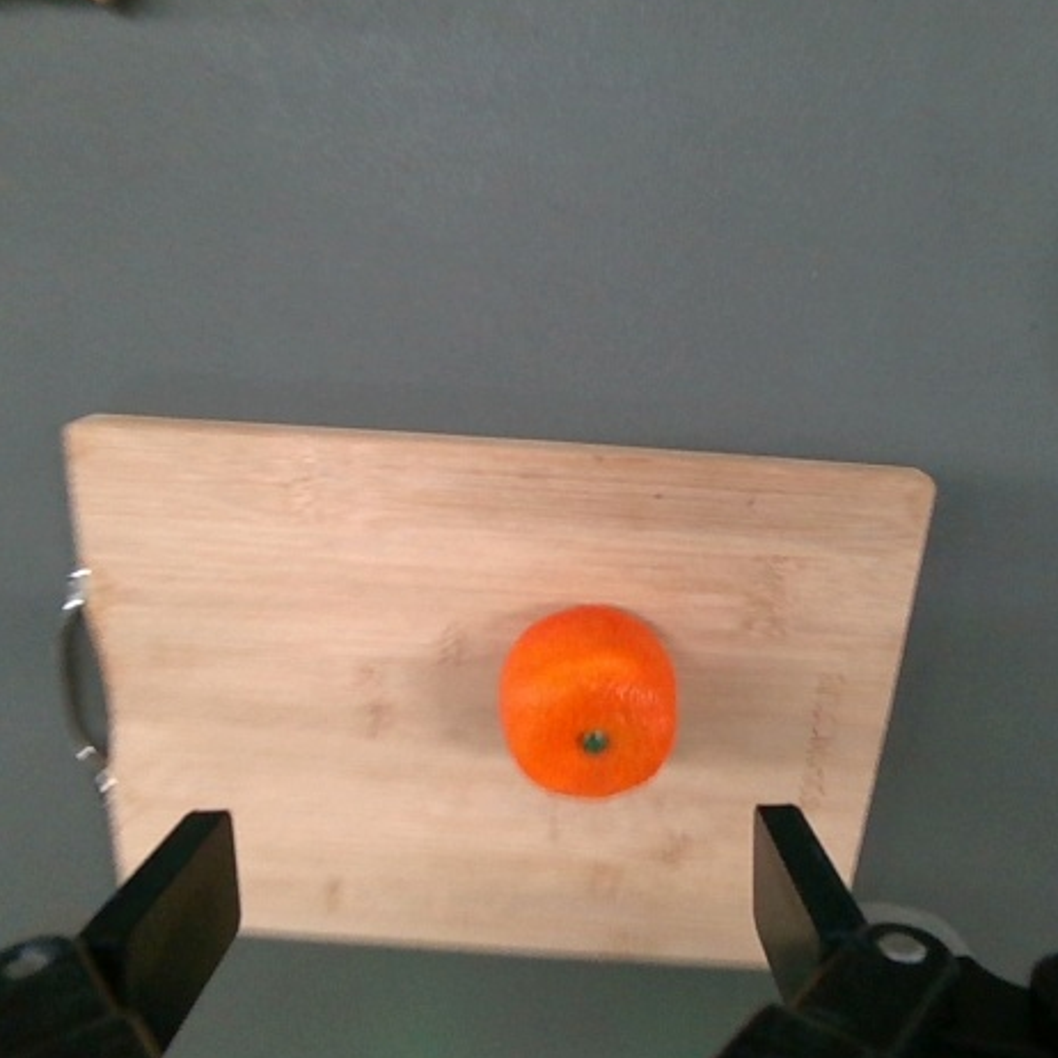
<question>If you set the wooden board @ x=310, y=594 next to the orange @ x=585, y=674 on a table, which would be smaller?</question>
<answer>the orange</answer>
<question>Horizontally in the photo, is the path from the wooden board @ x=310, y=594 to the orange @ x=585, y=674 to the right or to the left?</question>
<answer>right</answer>
